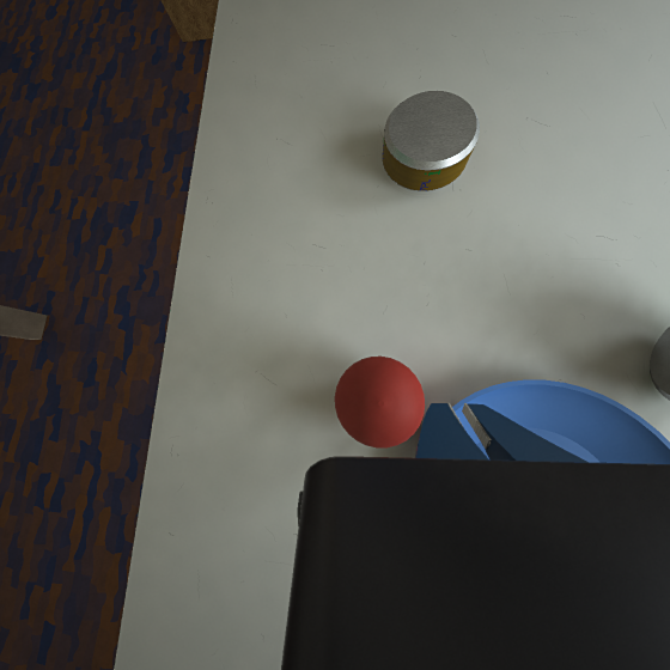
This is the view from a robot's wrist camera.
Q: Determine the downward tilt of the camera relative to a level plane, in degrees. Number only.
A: 77
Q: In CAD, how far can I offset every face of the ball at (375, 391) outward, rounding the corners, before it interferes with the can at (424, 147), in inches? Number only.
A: 6.8
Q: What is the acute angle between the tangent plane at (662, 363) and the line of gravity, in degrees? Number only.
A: 0
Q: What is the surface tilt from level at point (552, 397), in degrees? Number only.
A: 29
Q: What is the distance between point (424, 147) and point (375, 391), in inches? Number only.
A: 8.7
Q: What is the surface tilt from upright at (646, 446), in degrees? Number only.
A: 60
